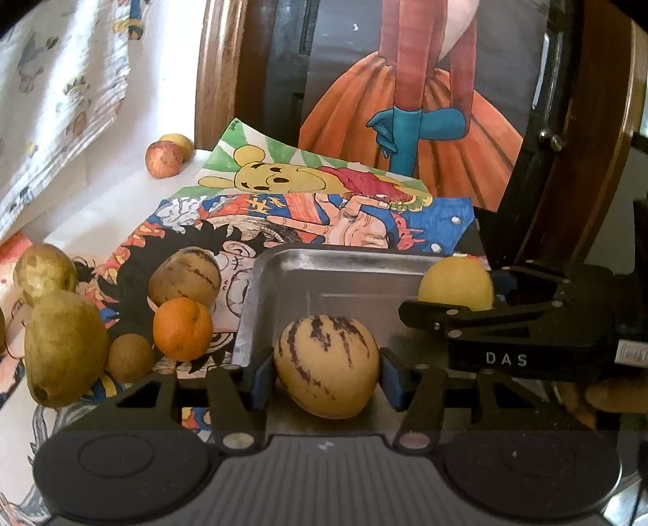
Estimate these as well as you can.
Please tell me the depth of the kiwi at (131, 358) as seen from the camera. about 13.5 cm
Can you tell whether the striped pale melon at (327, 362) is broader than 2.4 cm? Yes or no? yes
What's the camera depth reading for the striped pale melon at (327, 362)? about 11.9 cm
